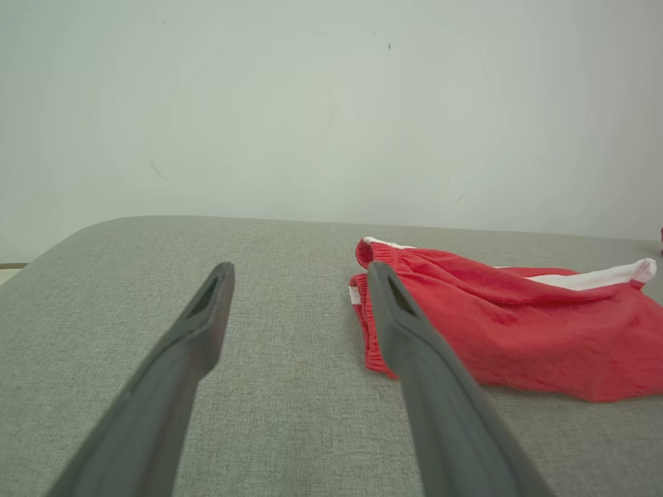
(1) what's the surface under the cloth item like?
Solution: grey, fabric-like flat surface
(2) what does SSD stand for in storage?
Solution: solid-state drive
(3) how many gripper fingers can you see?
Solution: two
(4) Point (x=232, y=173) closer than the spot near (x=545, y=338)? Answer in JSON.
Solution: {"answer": false}
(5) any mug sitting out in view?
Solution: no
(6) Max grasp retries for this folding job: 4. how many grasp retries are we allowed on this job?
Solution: Up to 4 grasp retries are allowed.
